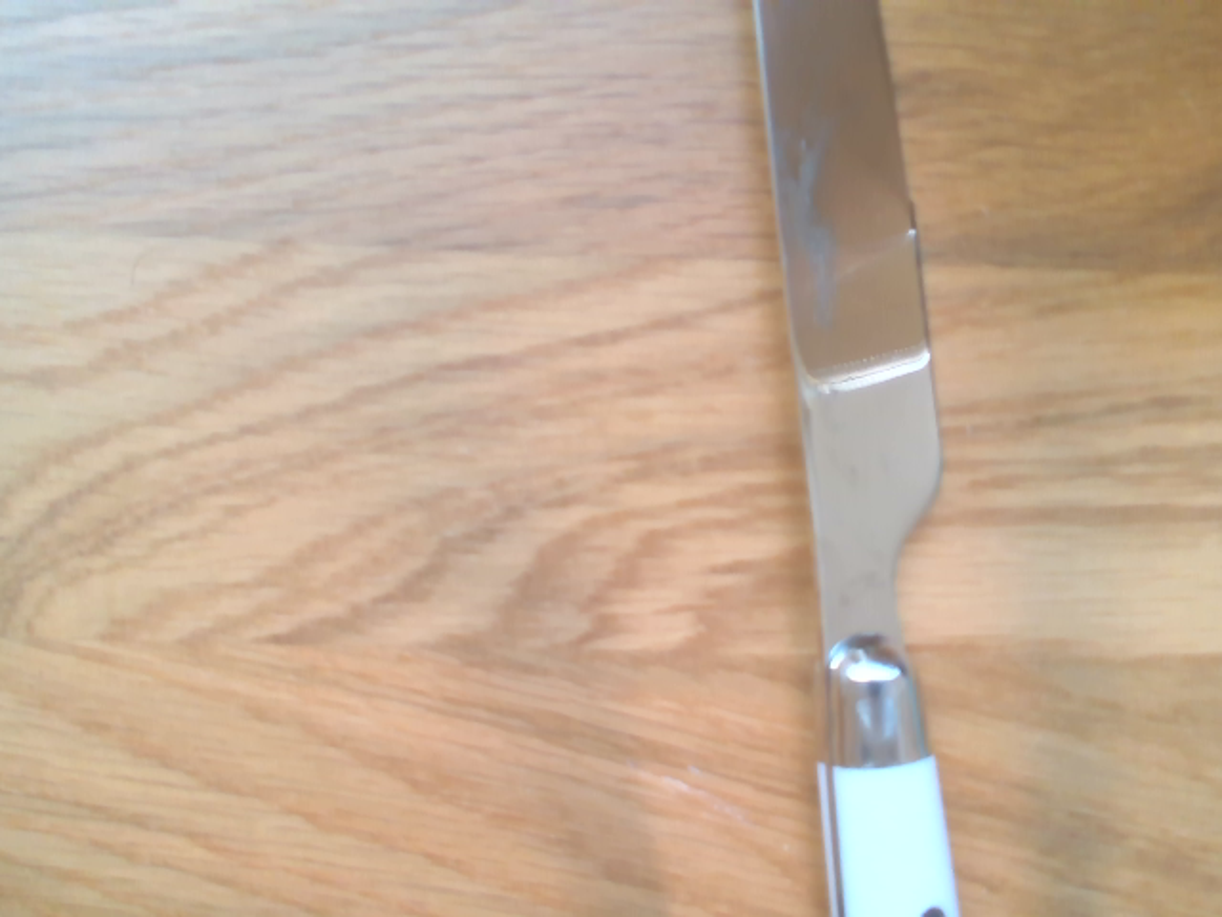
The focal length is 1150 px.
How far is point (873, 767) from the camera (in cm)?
15.3
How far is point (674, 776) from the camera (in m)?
0.158
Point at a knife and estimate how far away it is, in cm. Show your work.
Pixel: (850, 256)
Opposite edges: (805, 462), (941, 451)
Span in pixels = √((941 - 805)² + (462 - 451)²) = 136 px
True span ≈ 1.8 cm
Depth = focal length · true span / span in pixels = 1150 · 1.8 / 136 = 15.2 cm
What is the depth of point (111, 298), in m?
0.155
